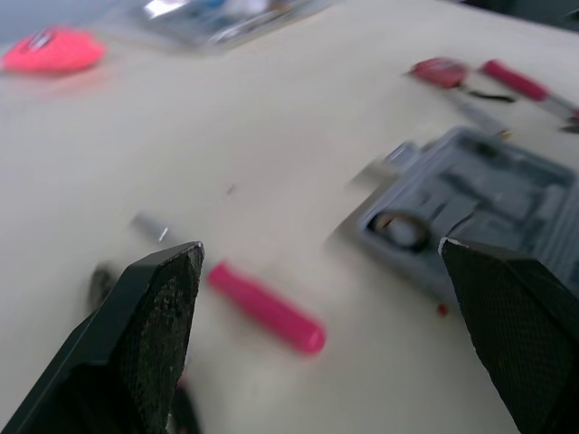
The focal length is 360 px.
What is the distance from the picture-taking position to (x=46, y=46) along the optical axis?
40.8 centimetres

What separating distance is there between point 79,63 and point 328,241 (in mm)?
385

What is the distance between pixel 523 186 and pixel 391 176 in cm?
11.7

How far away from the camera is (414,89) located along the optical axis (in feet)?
1.41

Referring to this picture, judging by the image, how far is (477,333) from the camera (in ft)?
0.28

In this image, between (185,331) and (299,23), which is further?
(299,23)

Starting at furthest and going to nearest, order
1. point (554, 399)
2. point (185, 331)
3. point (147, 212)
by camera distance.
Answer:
point (147, 212)
point (185, 331)
point (554, 399)

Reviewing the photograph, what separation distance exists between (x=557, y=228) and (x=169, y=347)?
289 mm

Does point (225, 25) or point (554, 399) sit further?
point (225, 25)

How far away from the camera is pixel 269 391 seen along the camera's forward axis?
18.2 cm

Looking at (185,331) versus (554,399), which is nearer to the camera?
(554,399)

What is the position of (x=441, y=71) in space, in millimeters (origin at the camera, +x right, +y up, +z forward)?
(187, 182, 451)

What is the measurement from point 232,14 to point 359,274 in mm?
476

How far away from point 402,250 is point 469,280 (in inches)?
6.11

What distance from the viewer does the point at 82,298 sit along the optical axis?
208 mm

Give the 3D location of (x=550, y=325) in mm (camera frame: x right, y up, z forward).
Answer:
(45, -19, 61)

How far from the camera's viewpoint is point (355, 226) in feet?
0.87

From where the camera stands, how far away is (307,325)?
0.635 ft

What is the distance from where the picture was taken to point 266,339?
20.1 centimetres

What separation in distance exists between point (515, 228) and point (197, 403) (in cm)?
25.3

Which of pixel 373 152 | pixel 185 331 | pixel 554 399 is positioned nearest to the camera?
pixel 554 399

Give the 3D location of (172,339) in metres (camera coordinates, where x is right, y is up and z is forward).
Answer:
(-0.026, -0.027, 0.076)

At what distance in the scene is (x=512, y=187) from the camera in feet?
1.00
